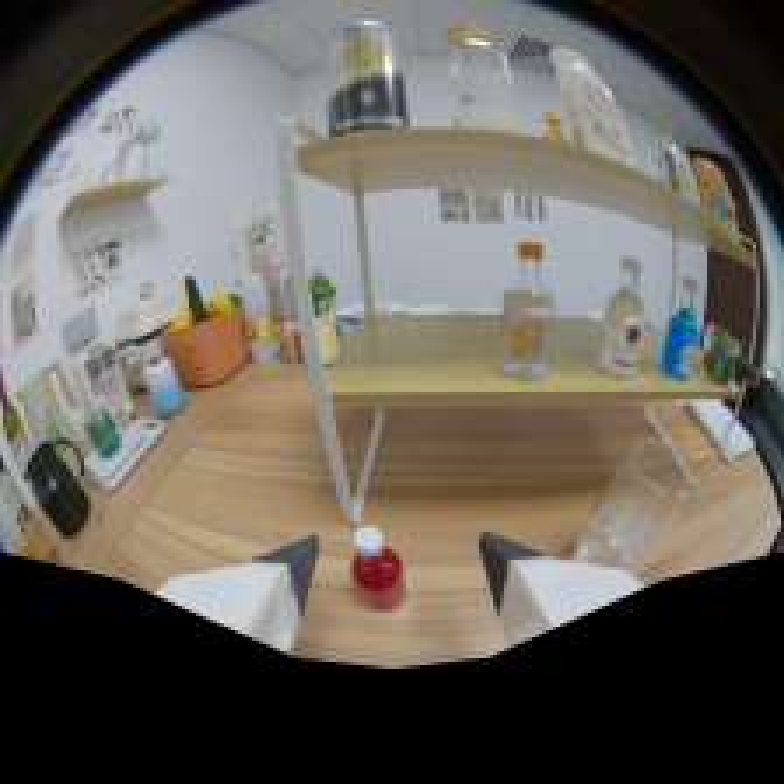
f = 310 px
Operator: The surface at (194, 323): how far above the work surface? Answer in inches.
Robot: 6.0
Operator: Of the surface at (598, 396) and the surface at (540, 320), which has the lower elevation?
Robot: surface at (598, 396)
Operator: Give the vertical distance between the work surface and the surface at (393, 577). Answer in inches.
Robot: 2.4
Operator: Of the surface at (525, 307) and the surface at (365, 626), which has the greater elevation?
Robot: surface at (525, 307)
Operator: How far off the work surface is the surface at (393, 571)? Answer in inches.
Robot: 2.5
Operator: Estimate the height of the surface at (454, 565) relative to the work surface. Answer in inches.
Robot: 0.0
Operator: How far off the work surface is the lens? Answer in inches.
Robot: 10.2
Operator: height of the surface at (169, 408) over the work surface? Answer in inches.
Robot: 0.7
